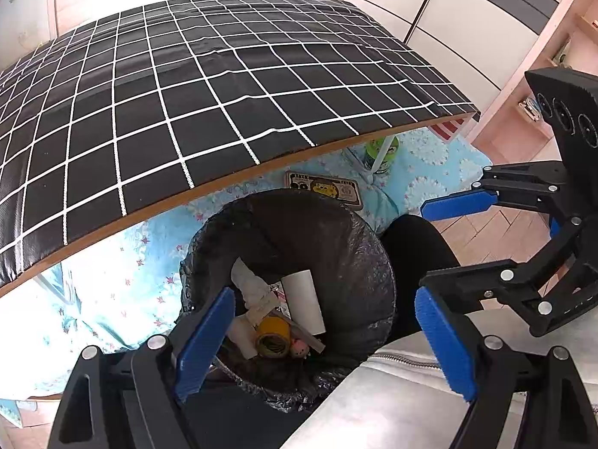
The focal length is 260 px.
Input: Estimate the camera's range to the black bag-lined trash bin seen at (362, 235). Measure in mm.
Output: Somewhere near 319 millimetres.
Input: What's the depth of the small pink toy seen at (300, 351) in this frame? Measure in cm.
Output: I'd estimate 34 centimetres.
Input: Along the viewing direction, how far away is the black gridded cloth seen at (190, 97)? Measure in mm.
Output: The depth is 194 millimetres.
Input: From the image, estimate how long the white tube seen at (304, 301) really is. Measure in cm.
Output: Roughly 10 centimetres.
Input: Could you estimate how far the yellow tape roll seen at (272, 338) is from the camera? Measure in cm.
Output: 33 centimetres, roughly.
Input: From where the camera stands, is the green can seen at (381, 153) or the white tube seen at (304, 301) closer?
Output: It looks like the white tube is nearer.
